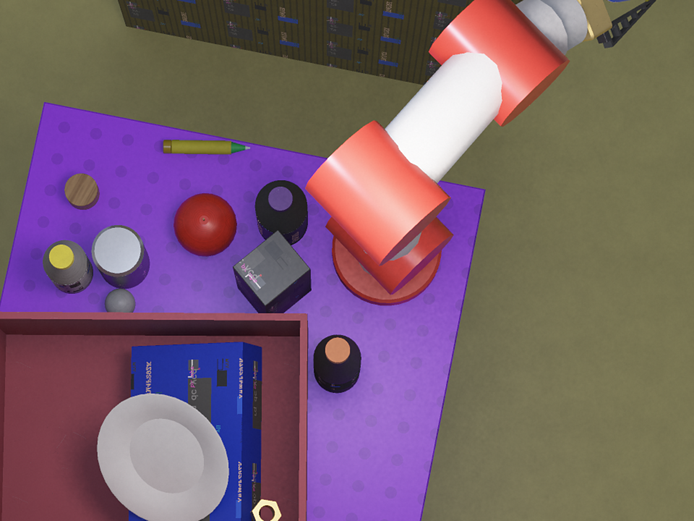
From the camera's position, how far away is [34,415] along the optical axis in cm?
340.6

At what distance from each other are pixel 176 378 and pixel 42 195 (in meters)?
0.320

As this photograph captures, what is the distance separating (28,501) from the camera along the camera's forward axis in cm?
339.0

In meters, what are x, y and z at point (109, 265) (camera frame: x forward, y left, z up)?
(3.316, 0.298, -0.006)

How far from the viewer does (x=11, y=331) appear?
3381 mm

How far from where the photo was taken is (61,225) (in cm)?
344.6

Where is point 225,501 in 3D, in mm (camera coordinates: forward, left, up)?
(3285, 151, -300)

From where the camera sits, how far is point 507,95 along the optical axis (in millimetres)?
2926

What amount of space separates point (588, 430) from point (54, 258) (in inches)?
46.98

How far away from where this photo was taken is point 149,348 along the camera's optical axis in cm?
335.4

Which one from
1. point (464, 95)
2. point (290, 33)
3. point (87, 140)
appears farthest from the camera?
point (290, 33)

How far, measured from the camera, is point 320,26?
4.005 meters

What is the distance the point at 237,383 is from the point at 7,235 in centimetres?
102.5

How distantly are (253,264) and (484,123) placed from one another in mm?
444

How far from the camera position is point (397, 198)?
282.5 centimetres

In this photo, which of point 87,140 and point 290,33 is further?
point 290,33

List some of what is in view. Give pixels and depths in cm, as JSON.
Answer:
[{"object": "can", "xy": [121, 256], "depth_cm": 331.7}, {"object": "box", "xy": [272, 276], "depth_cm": 324.0}]

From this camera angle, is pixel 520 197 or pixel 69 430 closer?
pixel 69 430
